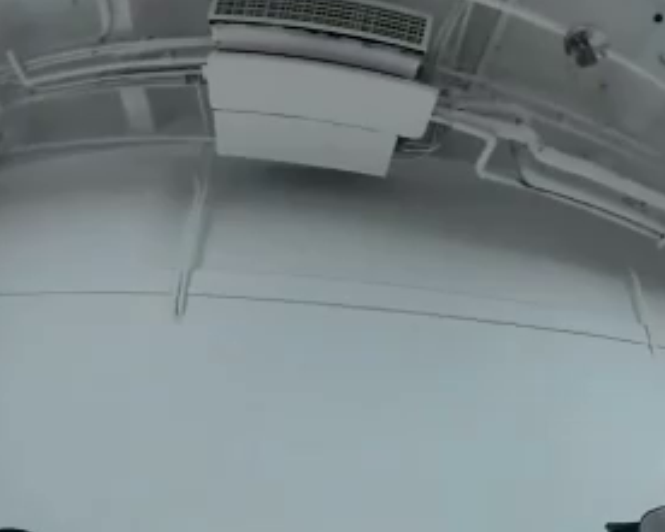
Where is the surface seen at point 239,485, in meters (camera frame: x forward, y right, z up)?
(1.158, -0.371, -0.744)

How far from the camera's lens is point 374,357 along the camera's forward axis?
1513 millimetres

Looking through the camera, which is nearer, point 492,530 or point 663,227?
point 492,530

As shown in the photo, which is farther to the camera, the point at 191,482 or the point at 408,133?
the point at 408,133

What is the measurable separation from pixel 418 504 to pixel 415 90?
1740mm

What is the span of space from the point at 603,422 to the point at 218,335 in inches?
74.34

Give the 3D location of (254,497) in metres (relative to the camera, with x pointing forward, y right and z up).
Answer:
(1.133, -0.321, -0.783)

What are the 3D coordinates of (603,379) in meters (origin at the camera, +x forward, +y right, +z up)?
(1.524, 1.436, -0.525)

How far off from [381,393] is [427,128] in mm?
1411

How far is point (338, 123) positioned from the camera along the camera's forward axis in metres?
1.797

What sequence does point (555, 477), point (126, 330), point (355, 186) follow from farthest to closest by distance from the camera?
point (355, 186) > point (126, 330) > point (555, 477)

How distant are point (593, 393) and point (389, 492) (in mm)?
1217

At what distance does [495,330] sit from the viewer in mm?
1649

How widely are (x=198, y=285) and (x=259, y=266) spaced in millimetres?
284

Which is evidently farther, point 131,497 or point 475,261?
point 475,261

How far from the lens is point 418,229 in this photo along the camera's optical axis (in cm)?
203.4

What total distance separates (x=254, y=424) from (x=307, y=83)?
142.8 centimetres

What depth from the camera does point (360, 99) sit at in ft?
5.555

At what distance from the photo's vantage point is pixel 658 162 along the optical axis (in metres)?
1.919

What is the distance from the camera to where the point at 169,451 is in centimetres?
122.5

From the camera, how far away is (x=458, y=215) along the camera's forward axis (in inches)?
84.85

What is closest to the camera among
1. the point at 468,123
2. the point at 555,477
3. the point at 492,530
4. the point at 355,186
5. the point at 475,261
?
the point at 492,530

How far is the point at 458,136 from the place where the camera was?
2327mm
